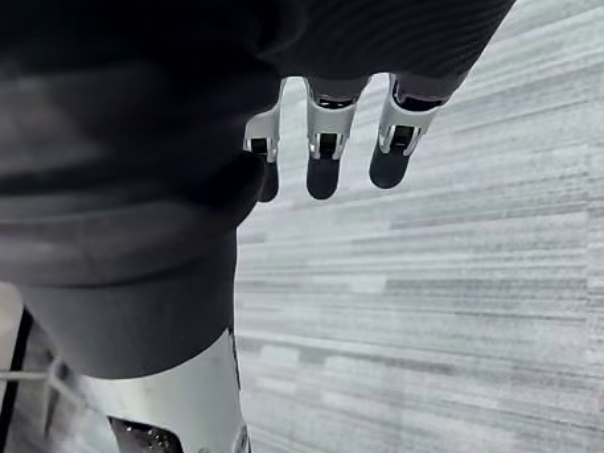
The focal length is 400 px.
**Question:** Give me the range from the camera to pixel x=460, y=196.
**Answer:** 0.689 m

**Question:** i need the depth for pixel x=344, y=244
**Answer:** 0.800 m

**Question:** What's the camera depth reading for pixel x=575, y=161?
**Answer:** 0.607 m

